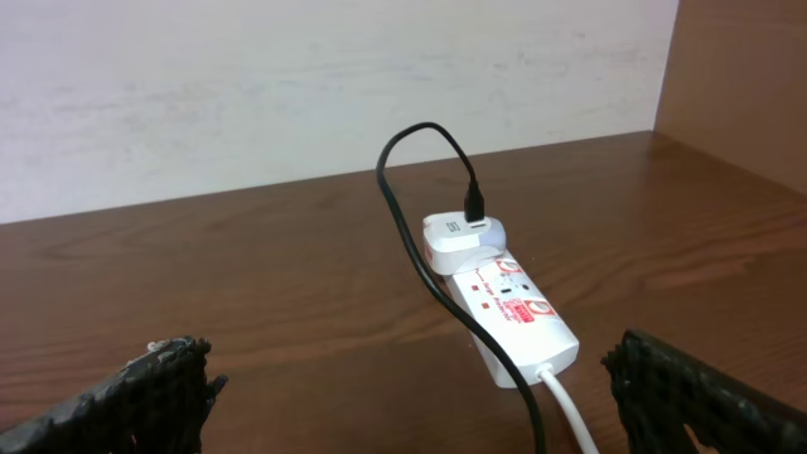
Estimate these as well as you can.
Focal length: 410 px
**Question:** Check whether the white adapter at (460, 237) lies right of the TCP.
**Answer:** yes

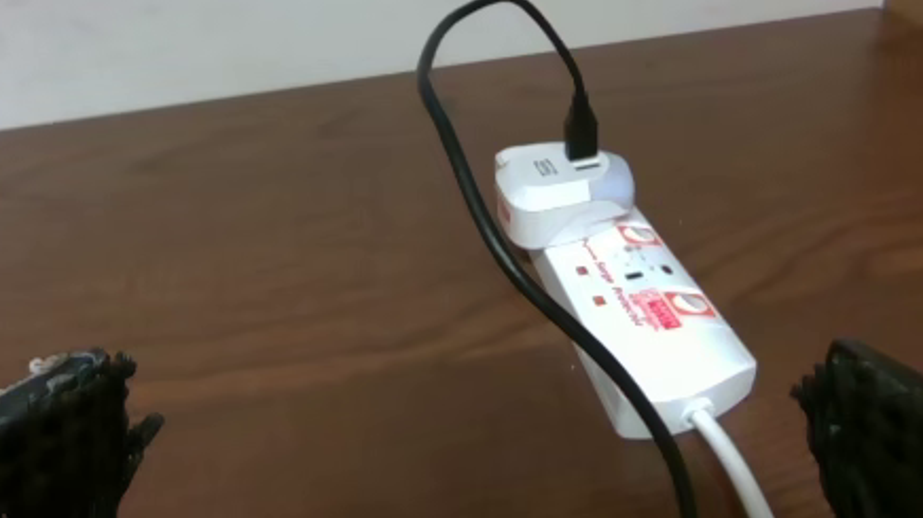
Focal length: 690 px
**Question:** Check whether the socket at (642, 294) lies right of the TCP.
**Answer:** yes

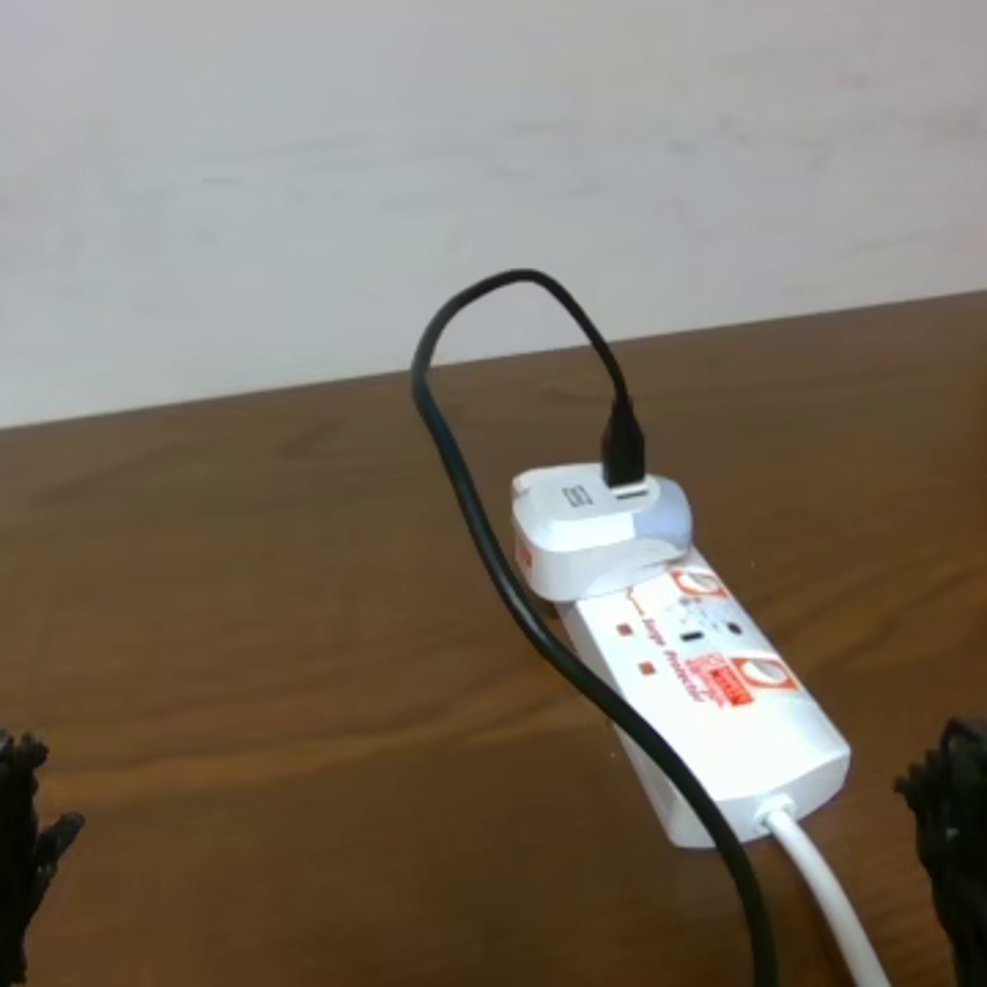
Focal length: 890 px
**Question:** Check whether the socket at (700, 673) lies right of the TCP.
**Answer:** yes

